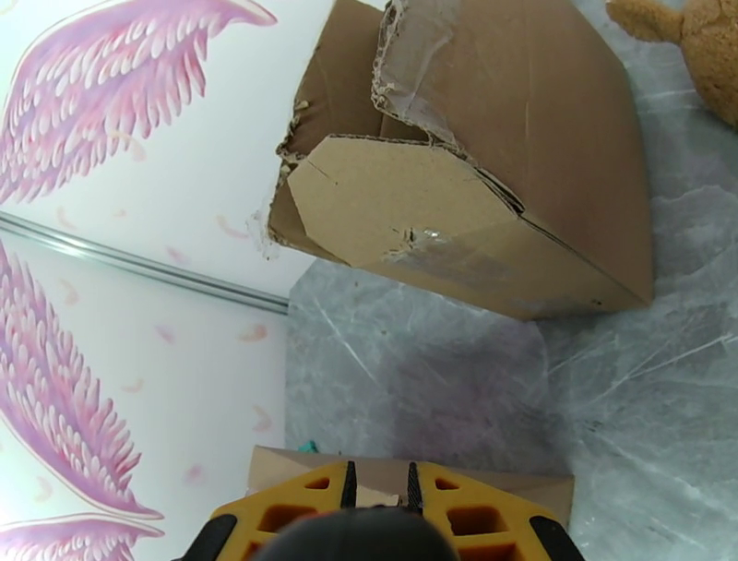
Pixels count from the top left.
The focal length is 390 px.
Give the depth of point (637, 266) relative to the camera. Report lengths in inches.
Point (637, 266) sits about 7.9 in away.

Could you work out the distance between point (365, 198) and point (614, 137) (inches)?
About 6.5 in apart.

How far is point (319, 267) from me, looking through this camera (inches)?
It's 29.1 in away.

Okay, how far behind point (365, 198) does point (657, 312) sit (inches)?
That's about 1.8 in.

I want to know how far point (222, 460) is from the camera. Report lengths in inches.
I'd estimate 25.7 in.

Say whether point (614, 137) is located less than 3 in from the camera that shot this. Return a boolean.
false

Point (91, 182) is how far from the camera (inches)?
Roughly 21.1 in from the viewpoint.

